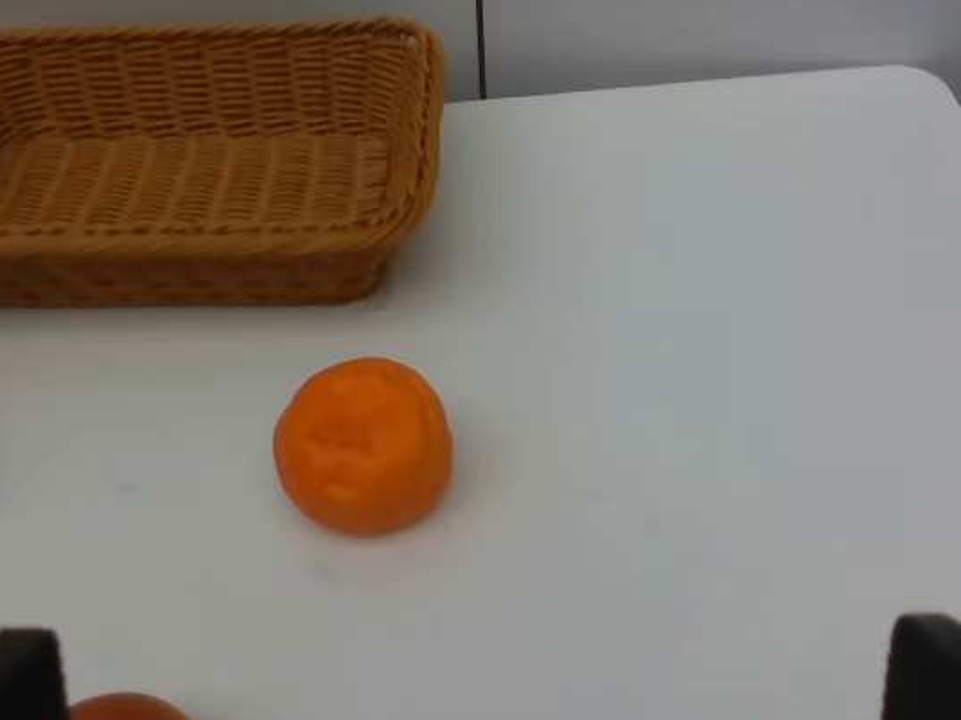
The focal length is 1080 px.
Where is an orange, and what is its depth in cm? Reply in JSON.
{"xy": [361, 447], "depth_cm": 41.8}
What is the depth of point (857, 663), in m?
0.394
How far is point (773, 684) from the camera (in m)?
0.391
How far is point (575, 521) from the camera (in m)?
0.447
